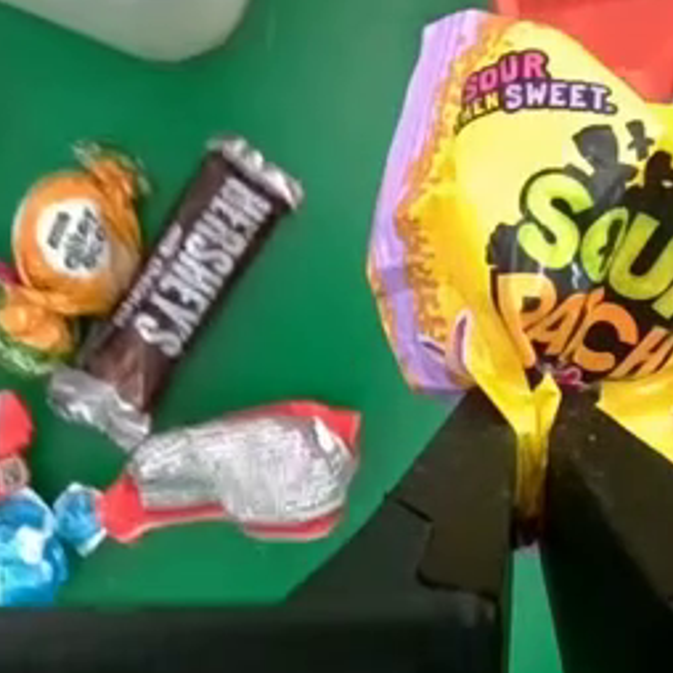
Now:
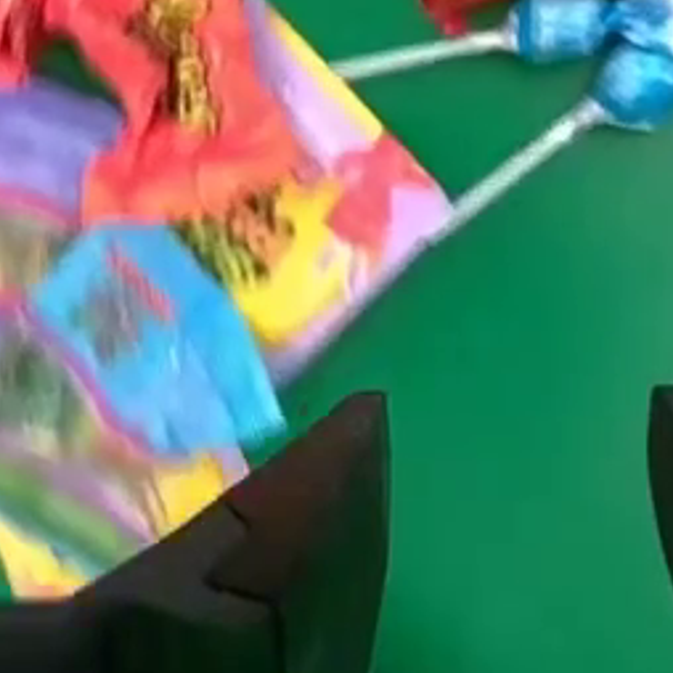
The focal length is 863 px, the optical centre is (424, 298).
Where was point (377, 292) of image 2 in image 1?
out of view
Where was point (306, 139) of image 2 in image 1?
out of view
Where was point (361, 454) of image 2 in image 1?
on the gripper
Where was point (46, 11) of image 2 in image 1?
out of view
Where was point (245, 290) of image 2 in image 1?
out of view
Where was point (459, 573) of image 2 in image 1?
out of view
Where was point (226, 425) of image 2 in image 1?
out of view
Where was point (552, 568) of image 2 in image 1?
out of view
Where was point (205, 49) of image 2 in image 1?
out of view
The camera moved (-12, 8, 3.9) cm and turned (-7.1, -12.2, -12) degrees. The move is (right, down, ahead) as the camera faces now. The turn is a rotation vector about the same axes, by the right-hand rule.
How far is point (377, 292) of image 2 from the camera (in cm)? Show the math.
Same point in image 1: out of view, so can't triangulate
Estimated depth ≈ 23.1 cm
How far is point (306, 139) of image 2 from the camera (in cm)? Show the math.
Same point in image 1: out of view, so can't triangulate
Estimated depth ≈ 21.9 cm
